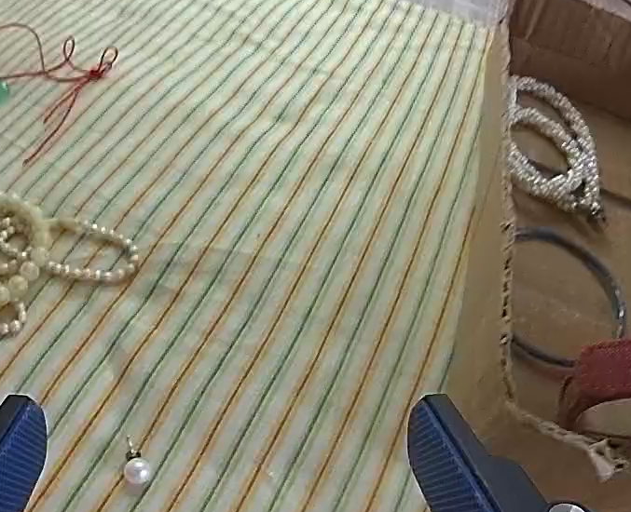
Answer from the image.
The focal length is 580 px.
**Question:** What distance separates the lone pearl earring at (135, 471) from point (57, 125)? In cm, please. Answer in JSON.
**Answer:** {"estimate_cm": 16.9}

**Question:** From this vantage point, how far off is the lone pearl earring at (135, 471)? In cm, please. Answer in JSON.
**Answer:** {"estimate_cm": 16.3}

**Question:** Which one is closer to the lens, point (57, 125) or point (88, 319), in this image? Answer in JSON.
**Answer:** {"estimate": "point (88, 319)"}

